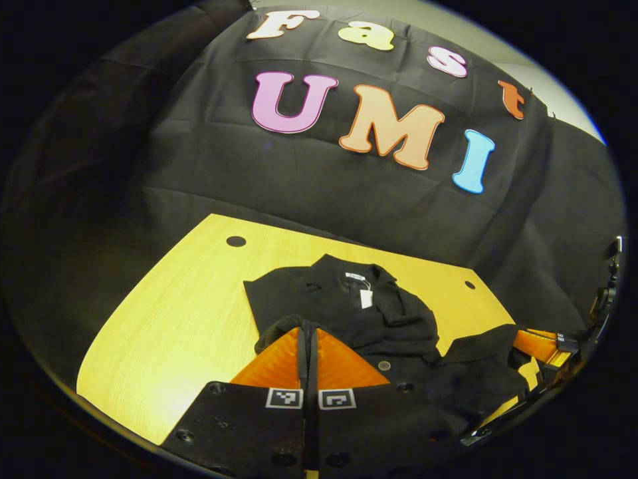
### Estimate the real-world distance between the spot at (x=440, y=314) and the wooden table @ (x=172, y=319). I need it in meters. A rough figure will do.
0.59 m

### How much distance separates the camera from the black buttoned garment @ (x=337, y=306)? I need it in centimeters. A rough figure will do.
39 cm

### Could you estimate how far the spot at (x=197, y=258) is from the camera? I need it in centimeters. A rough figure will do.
43 cm

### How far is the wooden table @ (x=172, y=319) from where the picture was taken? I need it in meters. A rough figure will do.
0.26 m

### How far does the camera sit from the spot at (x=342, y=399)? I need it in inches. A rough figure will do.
2 in

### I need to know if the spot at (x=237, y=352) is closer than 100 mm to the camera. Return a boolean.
False

